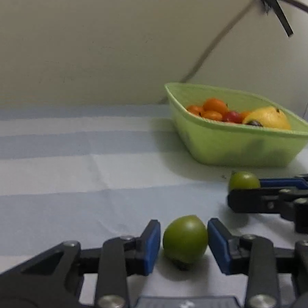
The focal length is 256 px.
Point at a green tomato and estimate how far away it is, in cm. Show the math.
Pixel: (186, 241)
Opposite edges: (168, 225), (203, 256)
Size in the image = √((203 - 168)² + (256 - 225)²) = 47 px
Physical size ≈ 2.7 cm
Distance from the camera = focal length × physical size / size in the image = 256 × 2.7 / 47 = 14.7 cm
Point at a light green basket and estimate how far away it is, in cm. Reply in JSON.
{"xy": [249, 151], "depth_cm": 26.5}
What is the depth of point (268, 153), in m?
0.276
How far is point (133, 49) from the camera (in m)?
0.390
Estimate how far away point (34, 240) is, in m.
0.146
